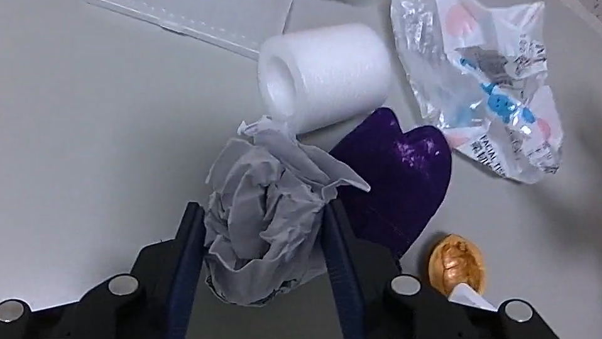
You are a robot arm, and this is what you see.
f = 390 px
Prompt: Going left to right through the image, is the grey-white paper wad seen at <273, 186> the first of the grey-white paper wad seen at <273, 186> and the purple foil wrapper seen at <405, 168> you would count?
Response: yes

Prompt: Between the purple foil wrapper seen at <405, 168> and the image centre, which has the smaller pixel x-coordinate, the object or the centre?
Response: the centre

